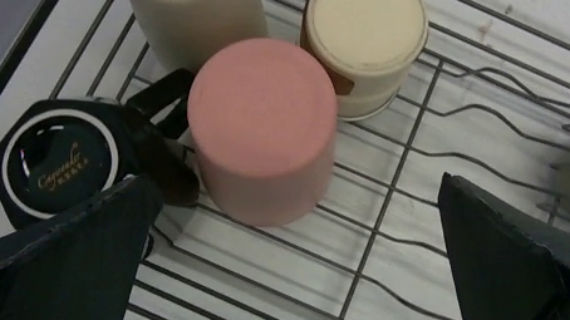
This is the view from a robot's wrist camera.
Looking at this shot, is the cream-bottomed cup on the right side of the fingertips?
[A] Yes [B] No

[A] Yes

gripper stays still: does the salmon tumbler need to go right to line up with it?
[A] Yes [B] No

[A] Yes

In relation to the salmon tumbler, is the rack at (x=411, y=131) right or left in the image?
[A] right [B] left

[A] right

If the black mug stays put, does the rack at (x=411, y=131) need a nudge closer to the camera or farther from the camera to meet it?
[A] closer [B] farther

[A] closer

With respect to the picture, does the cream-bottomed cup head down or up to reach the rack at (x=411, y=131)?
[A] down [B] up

[A] down

